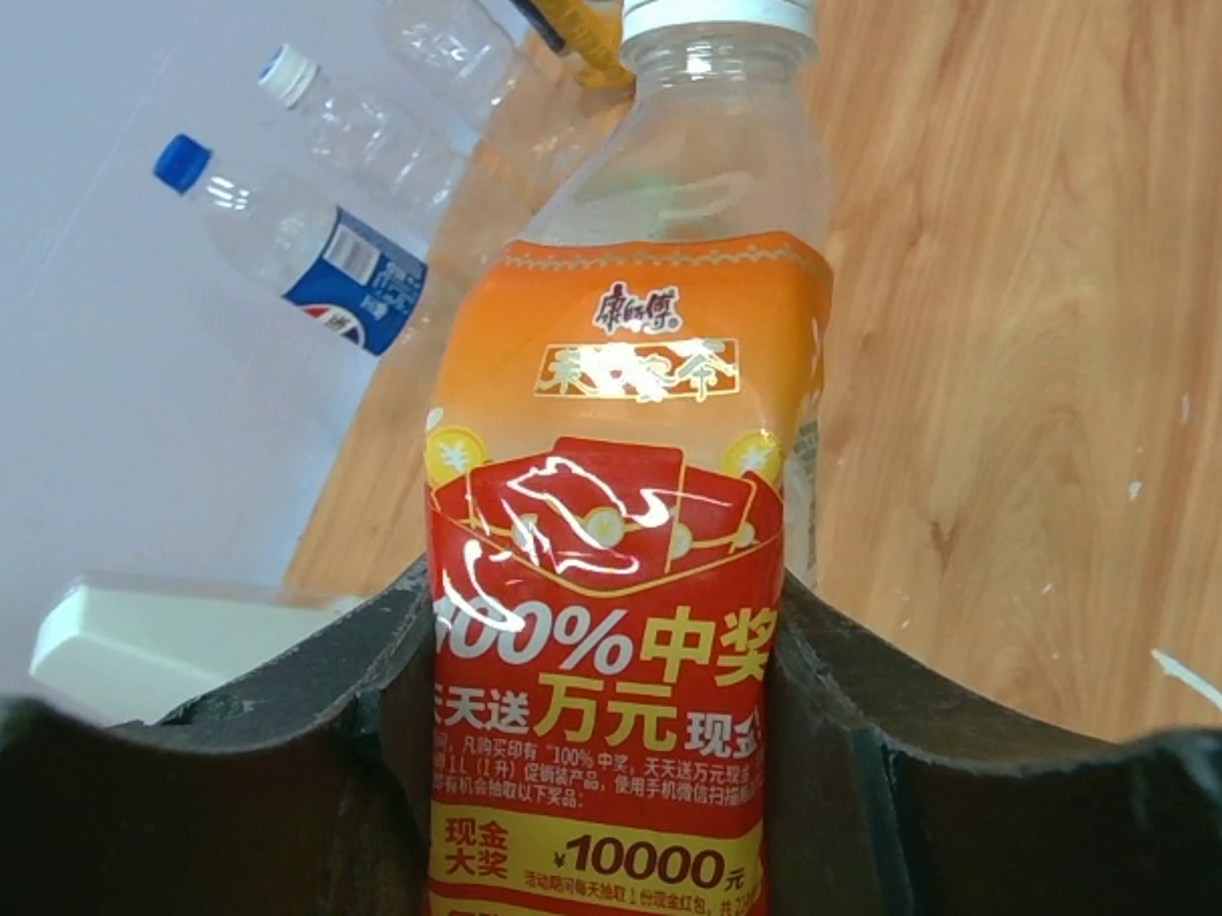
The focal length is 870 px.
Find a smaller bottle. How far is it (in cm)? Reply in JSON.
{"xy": [290, 240], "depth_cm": 52.5}
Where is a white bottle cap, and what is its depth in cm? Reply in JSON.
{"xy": [290, 71], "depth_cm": 51.1}
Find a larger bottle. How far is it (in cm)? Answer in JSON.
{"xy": [629, 391], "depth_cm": 9.7}
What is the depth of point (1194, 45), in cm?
37.1
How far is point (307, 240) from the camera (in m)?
0.53
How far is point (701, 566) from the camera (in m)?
0.09
